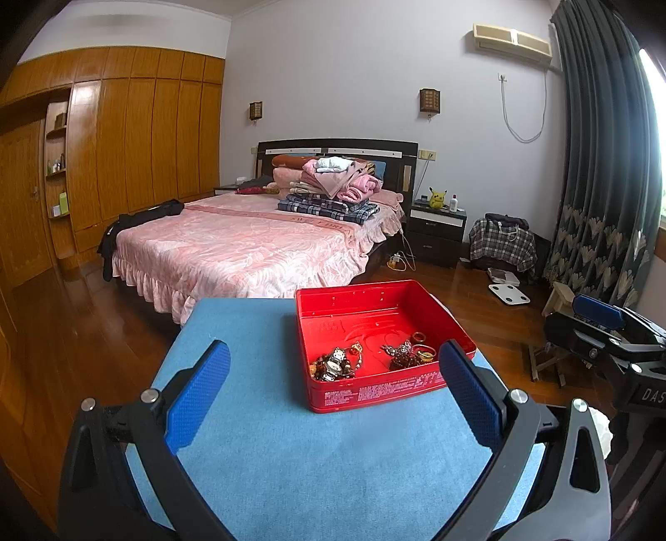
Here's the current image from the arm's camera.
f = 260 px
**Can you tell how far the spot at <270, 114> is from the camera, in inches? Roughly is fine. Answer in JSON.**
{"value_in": 106}

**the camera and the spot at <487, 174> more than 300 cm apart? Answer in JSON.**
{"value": false}

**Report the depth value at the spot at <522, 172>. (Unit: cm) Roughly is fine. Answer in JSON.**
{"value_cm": 178}

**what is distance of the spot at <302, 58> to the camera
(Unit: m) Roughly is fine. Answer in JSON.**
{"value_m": 2.22}

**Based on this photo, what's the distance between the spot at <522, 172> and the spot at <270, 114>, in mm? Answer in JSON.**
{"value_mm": 2915}

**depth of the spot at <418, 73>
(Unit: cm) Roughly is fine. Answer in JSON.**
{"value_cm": 184}

